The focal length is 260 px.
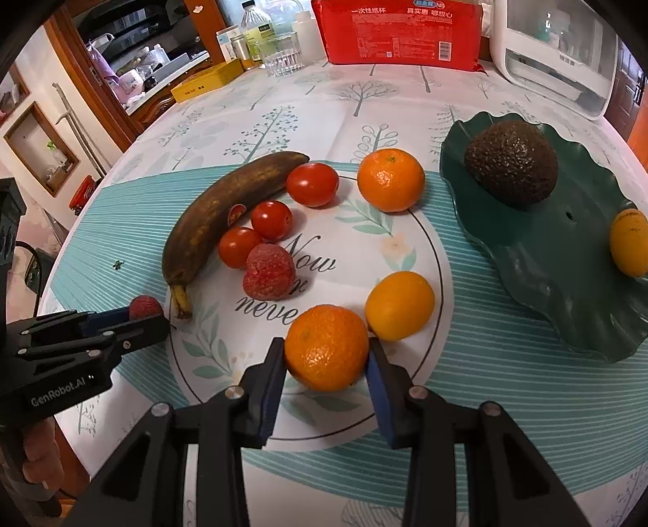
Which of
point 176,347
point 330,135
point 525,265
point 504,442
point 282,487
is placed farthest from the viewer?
point 330,135

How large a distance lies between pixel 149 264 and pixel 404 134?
0.27m

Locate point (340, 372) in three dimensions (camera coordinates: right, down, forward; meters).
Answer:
(0.006, 0.043, 0.095)

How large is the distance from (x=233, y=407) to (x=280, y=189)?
0.559 ft

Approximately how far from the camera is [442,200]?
167mm

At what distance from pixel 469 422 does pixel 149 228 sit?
0.981 feet

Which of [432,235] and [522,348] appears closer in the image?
[522,348]

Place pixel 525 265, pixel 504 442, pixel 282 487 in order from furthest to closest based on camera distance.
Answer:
1. pixel 525 265
2. pixel 282 487
3. pixel 504 442

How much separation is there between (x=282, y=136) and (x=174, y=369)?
242mm

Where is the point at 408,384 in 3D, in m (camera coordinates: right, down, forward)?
(0.030, 0.043, 0.080)

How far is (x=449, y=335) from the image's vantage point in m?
0.12

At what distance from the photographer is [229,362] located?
0.452 feet

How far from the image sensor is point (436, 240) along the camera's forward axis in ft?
0.50

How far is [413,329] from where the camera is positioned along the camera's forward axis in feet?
0.36

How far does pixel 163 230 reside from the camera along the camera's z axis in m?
0.21

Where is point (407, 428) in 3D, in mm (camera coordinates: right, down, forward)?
(25, 48, 60)

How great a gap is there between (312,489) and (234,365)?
0.09 metres

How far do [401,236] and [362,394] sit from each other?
98 millimetres

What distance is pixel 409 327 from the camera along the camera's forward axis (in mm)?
109

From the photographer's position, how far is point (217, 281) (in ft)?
0.55

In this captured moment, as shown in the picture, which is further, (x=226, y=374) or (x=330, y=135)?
(x=330, y=135)

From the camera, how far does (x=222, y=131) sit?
0.968ft

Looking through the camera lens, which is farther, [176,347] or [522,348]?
[176,347]
